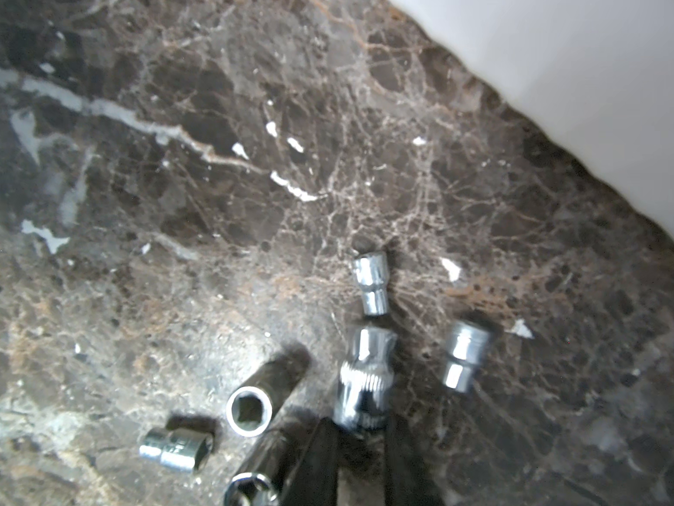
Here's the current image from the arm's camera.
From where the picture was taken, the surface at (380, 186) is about 3.8 inches away.
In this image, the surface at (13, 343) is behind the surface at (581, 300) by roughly 1.1 inches.
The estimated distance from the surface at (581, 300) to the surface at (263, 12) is 5.4 inches.
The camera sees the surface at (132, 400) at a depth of 4.2 inches.
